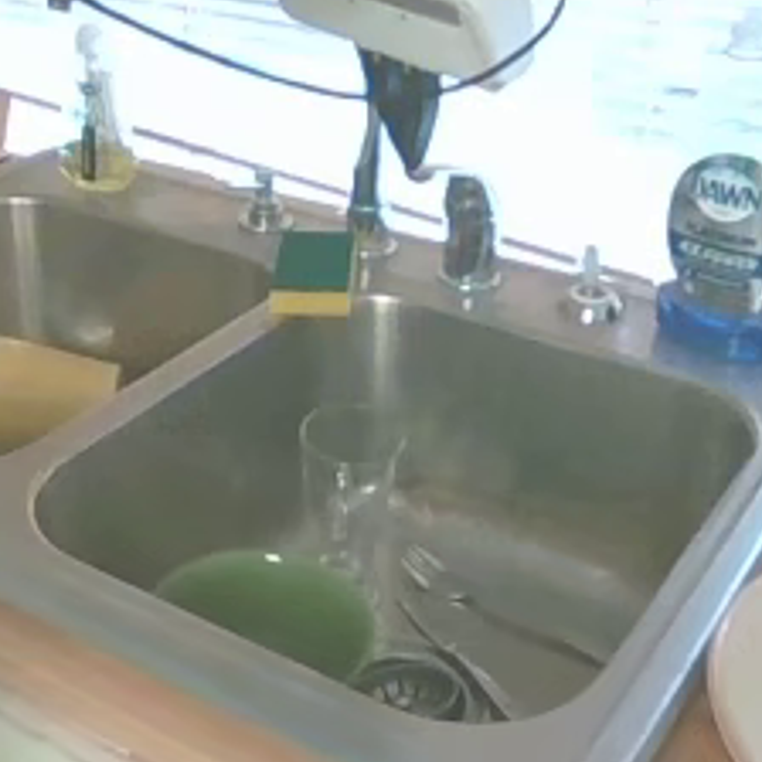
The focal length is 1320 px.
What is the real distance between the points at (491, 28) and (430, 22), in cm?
4.9
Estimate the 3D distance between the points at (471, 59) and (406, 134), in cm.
11.7
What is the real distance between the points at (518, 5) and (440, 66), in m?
0.066
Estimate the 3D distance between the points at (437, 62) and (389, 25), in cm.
4.2
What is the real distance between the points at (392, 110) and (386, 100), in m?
0.008
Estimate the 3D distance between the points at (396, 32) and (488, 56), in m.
0.081
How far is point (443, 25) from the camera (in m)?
0.805
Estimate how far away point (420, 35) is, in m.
0.827
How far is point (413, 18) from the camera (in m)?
0.823
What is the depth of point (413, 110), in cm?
88.8
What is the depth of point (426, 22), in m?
0.815
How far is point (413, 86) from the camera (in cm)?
87.3
